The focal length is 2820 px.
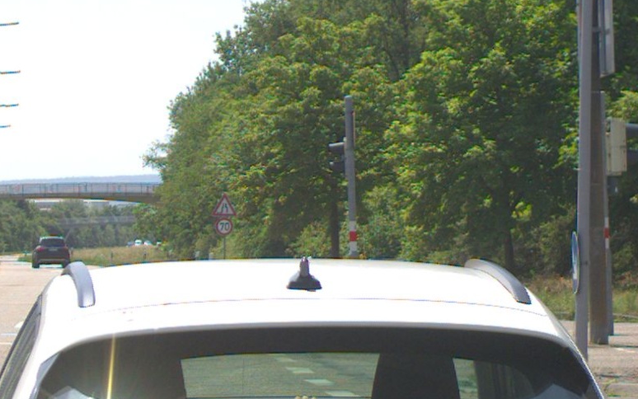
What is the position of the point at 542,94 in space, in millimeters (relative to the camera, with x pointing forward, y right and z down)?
(64984, 5098, -2376)

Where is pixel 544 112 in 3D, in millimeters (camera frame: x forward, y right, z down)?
(62634, 4954, -1897)

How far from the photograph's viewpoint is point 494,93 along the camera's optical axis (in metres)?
65.0

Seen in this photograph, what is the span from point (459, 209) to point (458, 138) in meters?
2.57

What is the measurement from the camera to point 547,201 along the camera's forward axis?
67147 millimetres

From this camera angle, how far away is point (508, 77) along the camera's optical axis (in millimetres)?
63506

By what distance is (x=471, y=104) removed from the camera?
63.4 meters

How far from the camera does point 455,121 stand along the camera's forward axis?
207 ft

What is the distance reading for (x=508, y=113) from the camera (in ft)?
211

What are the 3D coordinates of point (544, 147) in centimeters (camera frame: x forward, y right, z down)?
(6284, 497, -113)

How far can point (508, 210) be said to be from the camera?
63.9 m

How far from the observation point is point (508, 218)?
63.0 metres

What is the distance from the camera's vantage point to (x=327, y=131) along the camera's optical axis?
233 ft
